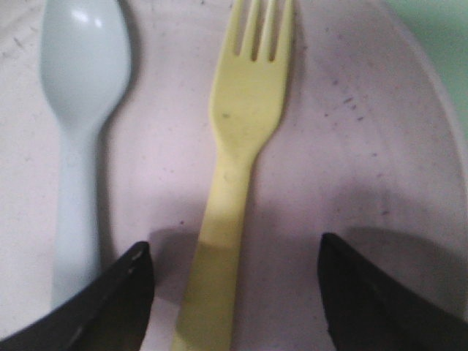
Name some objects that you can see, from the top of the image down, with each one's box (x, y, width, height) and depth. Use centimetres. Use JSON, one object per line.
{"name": "yellow fork", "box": [171, 0, 122, 351], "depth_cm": 12.5}
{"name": "white plate", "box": [0, 0, 468, 351], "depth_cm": 12.6}
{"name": "light blue spoon", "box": [40, 0, 91, 306], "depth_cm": 13.1}

